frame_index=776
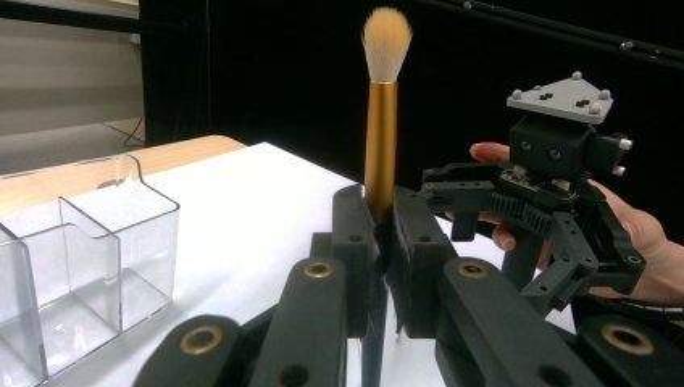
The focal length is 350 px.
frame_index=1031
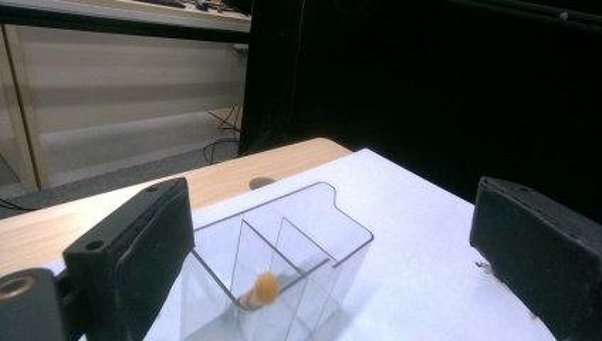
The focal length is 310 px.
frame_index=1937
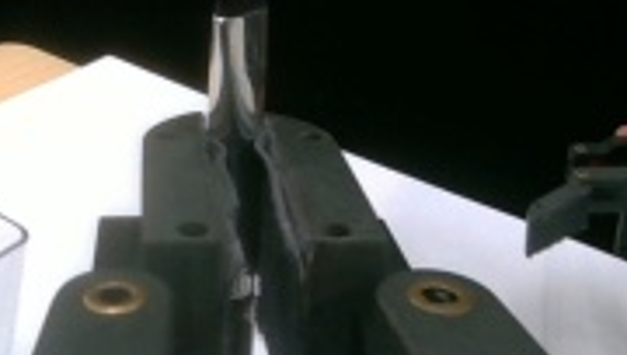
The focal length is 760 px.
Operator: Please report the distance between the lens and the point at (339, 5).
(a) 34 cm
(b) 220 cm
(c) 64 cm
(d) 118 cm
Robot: (d)
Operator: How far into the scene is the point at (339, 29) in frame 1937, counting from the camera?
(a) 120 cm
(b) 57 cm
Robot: (a)
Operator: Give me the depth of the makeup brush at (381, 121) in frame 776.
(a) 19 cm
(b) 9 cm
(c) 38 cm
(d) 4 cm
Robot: (b)
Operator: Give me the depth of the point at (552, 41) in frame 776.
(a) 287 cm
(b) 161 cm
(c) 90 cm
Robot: (c)
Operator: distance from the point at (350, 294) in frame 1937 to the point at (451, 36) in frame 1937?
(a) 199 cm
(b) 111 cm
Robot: (b)
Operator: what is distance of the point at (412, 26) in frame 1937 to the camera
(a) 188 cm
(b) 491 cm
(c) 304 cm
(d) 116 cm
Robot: (d)
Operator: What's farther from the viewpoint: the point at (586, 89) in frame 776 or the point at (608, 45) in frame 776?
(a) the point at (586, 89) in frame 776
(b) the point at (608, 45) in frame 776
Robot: (b)
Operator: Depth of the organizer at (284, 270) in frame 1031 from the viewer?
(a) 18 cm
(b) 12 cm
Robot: (a)
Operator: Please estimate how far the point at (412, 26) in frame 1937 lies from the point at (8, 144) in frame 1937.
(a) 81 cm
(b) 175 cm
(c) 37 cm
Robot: (a)
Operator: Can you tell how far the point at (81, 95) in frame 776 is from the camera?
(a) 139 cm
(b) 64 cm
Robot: (a)
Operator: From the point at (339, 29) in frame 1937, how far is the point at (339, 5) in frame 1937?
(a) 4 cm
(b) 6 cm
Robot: (a)
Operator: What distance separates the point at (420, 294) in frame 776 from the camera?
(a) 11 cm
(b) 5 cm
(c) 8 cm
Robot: (c)
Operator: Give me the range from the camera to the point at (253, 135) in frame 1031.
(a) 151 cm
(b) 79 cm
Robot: (a)
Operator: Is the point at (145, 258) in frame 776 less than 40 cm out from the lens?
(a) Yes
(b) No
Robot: (a)
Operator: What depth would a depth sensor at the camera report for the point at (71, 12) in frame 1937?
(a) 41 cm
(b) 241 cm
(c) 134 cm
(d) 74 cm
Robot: (c)
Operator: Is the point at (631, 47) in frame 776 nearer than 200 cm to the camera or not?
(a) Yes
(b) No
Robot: (a)
